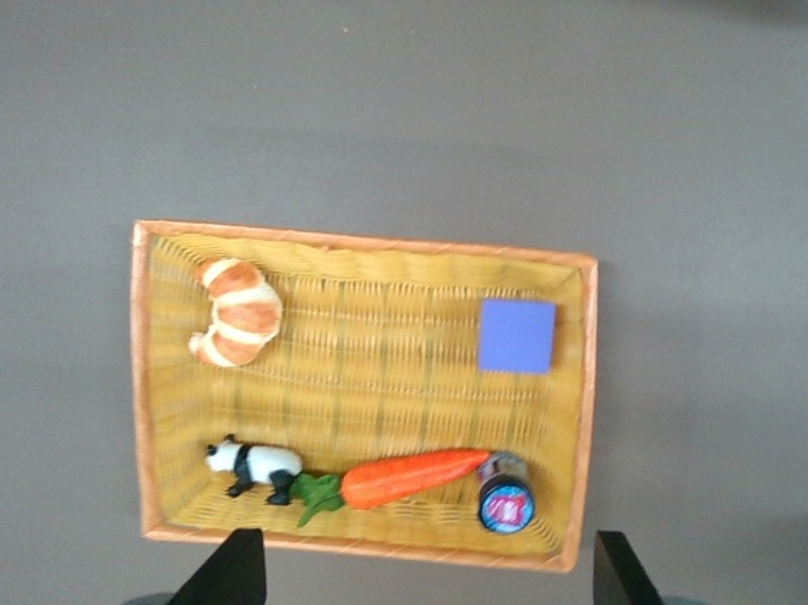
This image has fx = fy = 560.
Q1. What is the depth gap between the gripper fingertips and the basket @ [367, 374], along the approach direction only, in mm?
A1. About 387 millimeters, forward only.

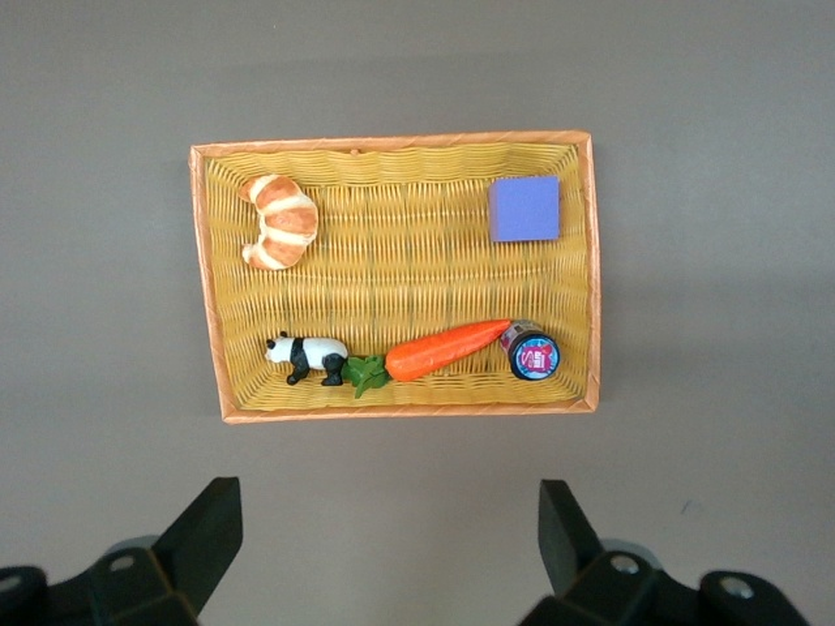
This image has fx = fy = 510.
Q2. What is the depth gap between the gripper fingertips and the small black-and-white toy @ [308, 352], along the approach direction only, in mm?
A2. About 388 millimeters, forward only.

